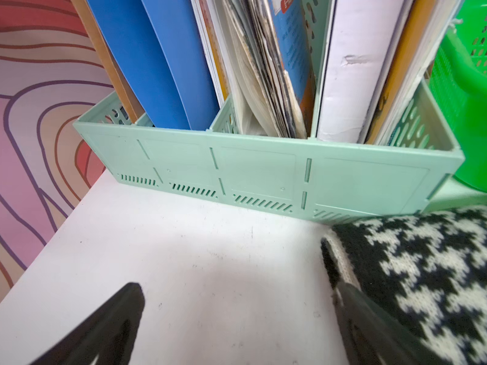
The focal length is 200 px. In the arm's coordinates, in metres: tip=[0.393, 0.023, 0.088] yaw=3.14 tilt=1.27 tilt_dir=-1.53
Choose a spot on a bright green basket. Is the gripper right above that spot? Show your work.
Bright green basket: at (478, 85)
Spot straight below the gripper: (251, 334)
Offset right in the picture ≈ 0.178 m
Offset up in the picture ≈ 0.114 m
Picture right, in the arm's axes = (cos(yaw), sin(yaw)) = (cos(3.14), sin(3.14)) = (-1.000, 0.002)
Picture up, in the arm's axes = (-sin(yaw), cos(yaw)) = (-0.002, -1.000)
Move = offset right × picture right + offset up × picture up = 0.178 × (-1.000, 0.002) + 0.114 × (-0.002, -1.000) = (-0.178, -0.114) m
Goal = tip + move = (0.393, 0.023) + (-0.178, -0.114) = (0.215, -0.091) m
Distance to move = √((-0.178)² + (-0.114)²) = 0.211 m
Lined up (within 0.02 m)? 0.211 ≥ 0.02, so no
